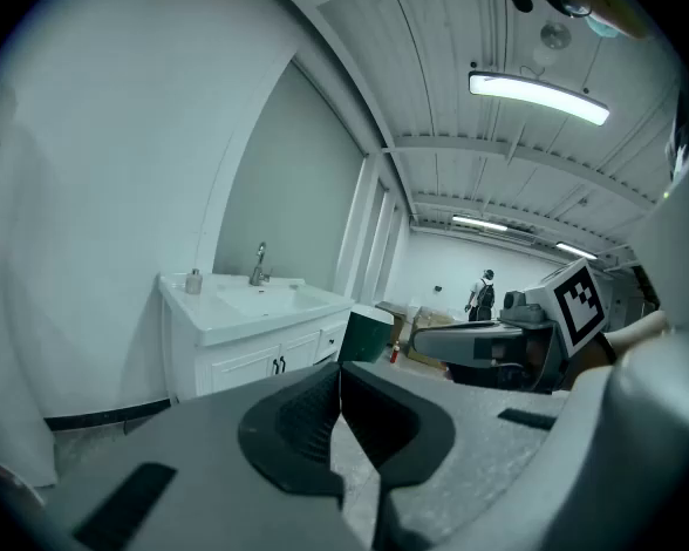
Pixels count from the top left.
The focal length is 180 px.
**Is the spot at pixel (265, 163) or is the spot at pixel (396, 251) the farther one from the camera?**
The spot at pixel (396, 251)

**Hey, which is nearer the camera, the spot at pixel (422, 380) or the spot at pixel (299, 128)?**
The spot at pixel (422, 380)

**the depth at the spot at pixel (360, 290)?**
124.0 in

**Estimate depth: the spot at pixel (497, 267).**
150.9 in

